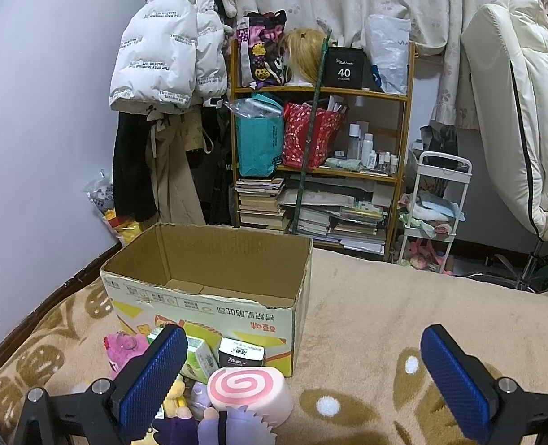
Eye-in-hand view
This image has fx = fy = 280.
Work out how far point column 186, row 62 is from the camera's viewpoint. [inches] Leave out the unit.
30.4
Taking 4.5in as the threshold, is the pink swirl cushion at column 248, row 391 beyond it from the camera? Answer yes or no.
yes
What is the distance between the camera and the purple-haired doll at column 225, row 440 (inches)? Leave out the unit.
6.7
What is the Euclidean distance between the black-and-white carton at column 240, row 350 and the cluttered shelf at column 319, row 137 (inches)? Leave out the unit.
35.6
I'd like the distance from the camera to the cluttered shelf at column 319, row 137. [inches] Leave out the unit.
39.9
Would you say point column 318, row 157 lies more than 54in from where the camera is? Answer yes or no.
no
